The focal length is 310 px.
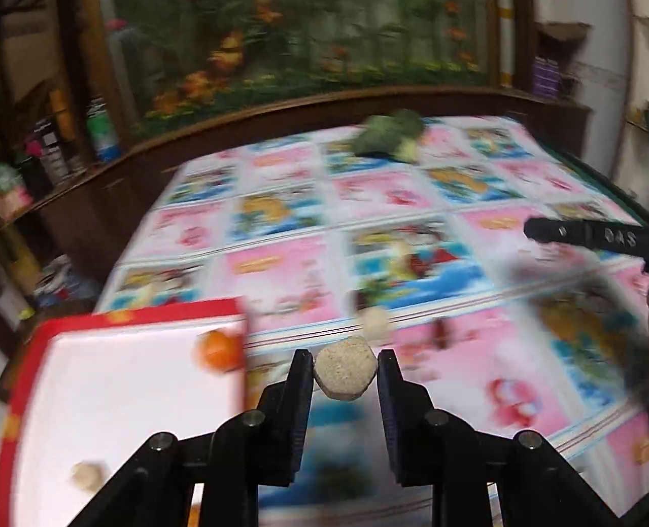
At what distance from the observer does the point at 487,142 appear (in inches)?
21.28

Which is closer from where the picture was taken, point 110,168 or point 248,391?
point 248,391

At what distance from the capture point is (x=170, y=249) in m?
0.387

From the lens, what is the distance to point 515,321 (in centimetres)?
22.8

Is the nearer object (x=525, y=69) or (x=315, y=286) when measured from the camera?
(x=315, y=286)

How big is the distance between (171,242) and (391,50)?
1318mm

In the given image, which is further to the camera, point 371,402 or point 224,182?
point 224,182

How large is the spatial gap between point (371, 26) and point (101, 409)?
5.031ft

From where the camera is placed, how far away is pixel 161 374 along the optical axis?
0.751ft

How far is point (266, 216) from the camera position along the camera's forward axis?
0.417 metres

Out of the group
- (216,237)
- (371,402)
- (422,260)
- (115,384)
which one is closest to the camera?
(371,402)

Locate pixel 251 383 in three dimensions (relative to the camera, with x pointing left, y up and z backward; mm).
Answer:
(57, -92, -225)

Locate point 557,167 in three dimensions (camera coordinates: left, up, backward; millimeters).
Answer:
(-439, 192, -455)

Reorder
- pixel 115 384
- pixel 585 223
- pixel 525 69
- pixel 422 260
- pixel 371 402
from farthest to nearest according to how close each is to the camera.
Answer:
pixel 525 69, pixel 422 260, pixel 115 384, pixel 371 402, pixel 585 223

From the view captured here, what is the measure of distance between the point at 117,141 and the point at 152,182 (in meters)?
0.285

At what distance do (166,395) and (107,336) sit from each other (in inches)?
4.58

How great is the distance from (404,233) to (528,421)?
0.237 m

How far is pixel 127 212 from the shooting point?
4.253 ft

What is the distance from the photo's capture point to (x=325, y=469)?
16.6 centimetres

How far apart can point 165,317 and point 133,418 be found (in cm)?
10.0

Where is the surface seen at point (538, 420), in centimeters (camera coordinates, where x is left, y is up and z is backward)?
(-14.6, -10.8, -15.9)

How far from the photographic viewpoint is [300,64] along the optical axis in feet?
3.843

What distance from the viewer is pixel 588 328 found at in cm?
20.2
